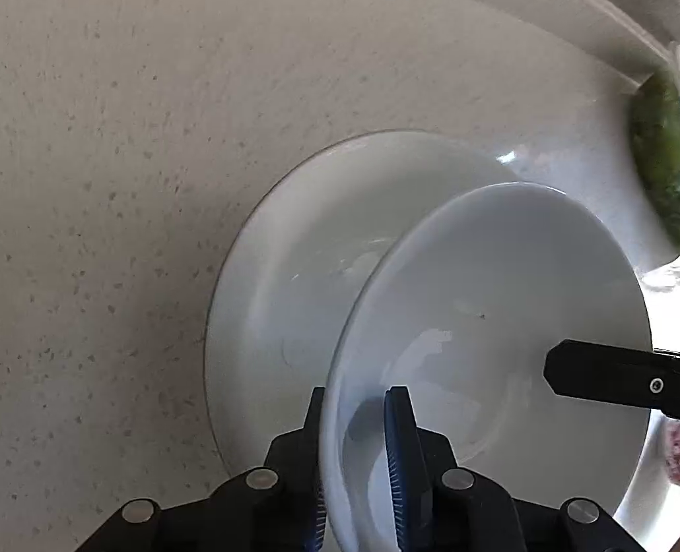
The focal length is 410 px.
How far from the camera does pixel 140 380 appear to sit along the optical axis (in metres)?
0.14

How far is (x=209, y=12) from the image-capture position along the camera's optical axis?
17.6cm

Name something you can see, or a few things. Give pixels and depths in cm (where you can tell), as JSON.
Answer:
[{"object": "white bowl", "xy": [494, 350], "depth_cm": 14.5}, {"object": "white plate", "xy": [295, 270]}, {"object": "speckled bench", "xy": [43, 238], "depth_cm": 13.6}]

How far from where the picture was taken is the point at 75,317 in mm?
137

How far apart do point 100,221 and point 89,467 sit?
100mm

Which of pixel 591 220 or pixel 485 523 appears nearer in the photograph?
pixel 485 523

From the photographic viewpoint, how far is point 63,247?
0.14 m

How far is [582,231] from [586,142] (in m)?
0.23

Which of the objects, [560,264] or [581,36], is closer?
[560,264]

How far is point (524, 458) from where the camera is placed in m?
0.14

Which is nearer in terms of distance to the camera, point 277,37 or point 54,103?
point 54,103

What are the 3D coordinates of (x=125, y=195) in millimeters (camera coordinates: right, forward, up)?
(-89, 152, 35)

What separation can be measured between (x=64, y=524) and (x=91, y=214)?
0.432ft

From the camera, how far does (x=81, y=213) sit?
0.14 metres

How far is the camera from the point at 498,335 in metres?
0.14

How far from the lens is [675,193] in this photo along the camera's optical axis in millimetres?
289

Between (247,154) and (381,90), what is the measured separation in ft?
0.29

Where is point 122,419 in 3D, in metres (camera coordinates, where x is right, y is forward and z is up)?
(-0.088, 0.139, -0.055)
